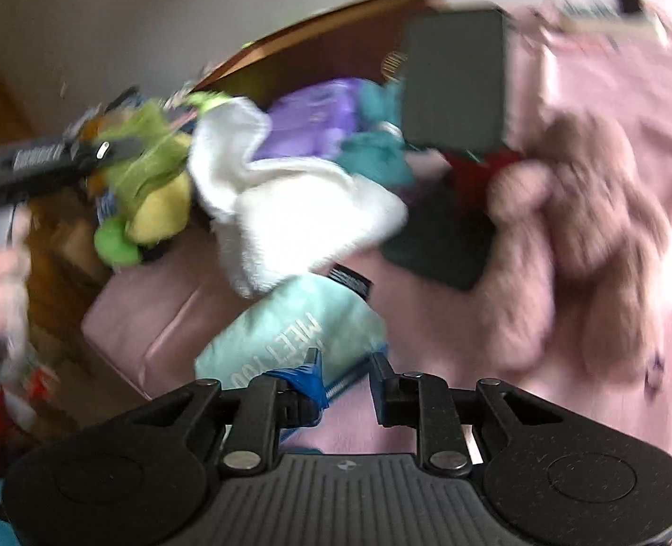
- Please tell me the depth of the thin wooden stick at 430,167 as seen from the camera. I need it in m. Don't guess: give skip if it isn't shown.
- skip
- I'm trying to tell which is farther from the camera, the white fleecy cloth at 296,200 or pixel 639,269. Don't guess: give skip if it isn't shown.
- the white fleecy cloth at 296,200
- Where in the image can you see a pale mint pouch? Don't guess: give skip if it isn't shown.
- 296,333
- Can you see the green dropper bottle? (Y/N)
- N
